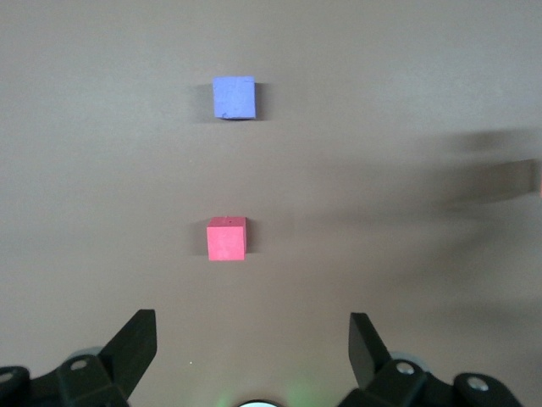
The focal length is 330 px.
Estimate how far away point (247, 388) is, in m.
0.677
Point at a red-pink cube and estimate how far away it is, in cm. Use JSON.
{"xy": [226, 232], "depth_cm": 53.9}
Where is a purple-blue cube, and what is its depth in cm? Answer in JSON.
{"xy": [234, 92], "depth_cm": 49.0}
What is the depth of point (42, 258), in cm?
60.1
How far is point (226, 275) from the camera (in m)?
0.619
